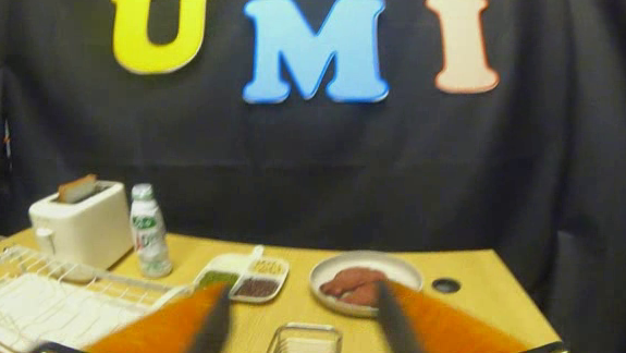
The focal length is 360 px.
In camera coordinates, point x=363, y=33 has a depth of 75.2 cm.
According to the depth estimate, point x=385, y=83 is 78.0 cm from the camera.
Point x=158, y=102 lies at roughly 80.8 cm from the camera.
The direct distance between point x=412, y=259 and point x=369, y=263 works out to 9.7 cm.
